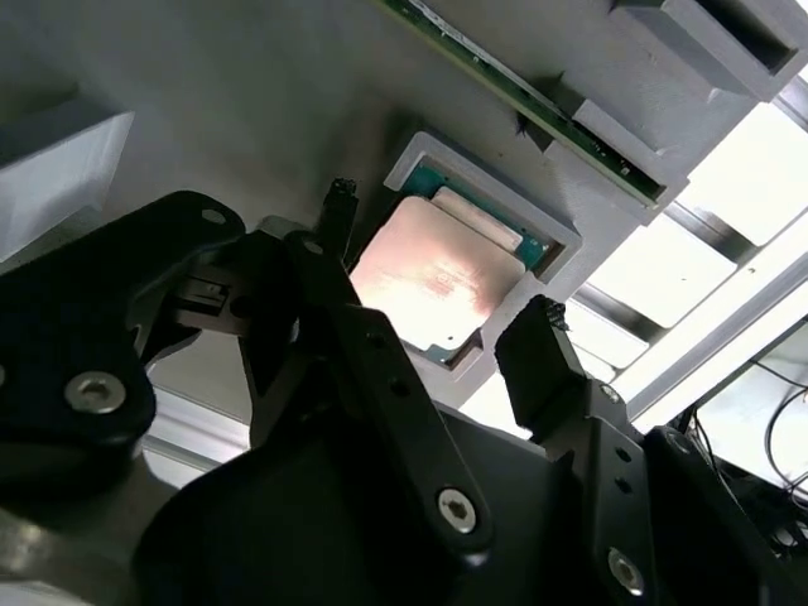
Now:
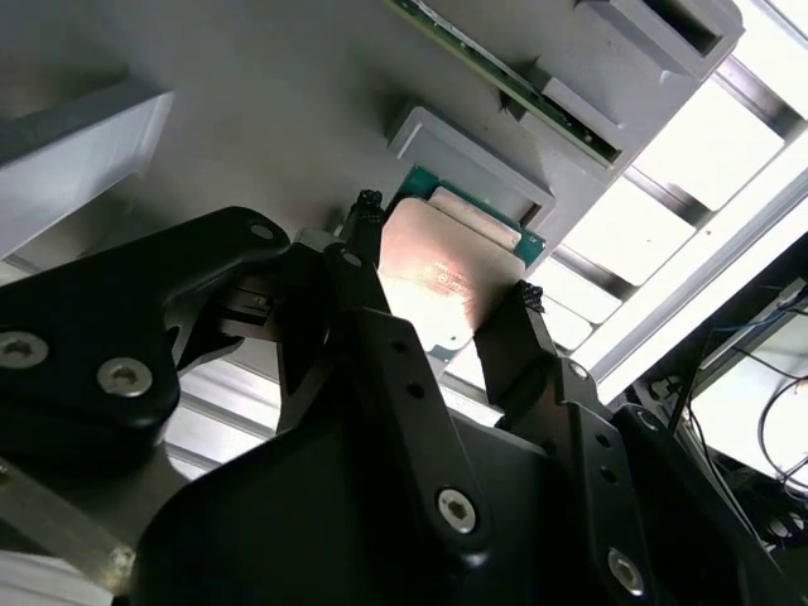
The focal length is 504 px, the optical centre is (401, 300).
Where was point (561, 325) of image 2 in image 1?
hidden
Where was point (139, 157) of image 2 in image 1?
[94, 185]
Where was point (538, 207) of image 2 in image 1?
[561, 247]
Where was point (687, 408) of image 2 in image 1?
[693, 417]
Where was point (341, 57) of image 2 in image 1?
[329, 71]
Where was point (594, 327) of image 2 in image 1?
[617, 372]
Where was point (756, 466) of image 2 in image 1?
[762, 475]
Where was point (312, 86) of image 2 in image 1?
[295, 105]
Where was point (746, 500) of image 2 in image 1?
[749, 508]
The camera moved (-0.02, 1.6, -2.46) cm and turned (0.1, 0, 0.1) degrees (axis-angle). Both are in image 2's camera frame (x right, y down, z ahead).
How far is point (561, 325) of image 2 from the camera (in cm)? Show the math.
In image 1: hidden, so can't triangulate
Depth ~ 21.9 cm
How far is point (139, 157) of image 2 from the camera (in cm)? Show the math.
In image 1: (94, 185)
Lens distortion: small
Corrected for the turn = (94, 185) rotated by (-0.1, 0, -0.1) degrees = (94, 186)
Parallax in x = 94 - 139 = -45 px
Pixels from centre = 94 - 401 = -307 px
Depth = (focal length * move right - pixels from centre * move ahead) / parallax = (504 * (-0.02) - (-307) * (-2.46)) / (-45) = (-10.08 - 755.22) / (-45) = -765.3 / (-45) = 17.0 cm
